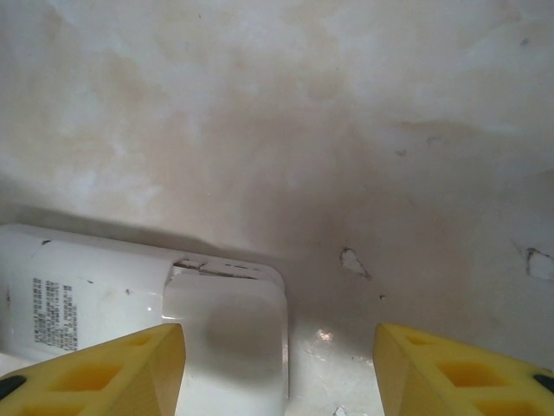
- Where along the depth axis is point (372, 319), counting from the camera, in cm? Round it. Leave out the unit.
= 11
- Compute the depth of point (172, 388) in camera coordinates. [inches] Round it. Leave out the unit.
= 3
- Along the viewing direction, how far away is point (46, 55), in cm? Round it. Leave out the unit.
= 14
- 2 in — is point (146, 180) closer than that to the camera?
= No.
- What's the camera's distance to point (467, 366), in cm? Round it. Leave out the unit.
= 7
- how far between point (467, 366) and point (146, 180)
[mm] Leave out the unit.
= 115
